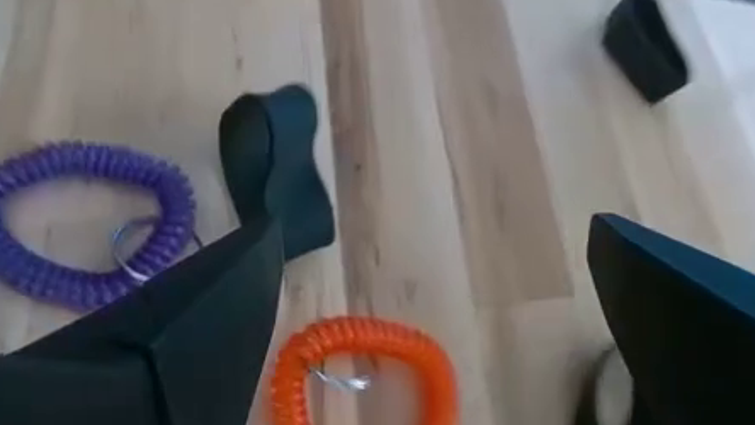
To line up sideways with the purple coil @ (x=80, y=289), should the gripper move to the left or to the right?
left

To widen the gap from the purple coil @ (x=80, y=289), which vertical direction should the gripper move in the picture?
up

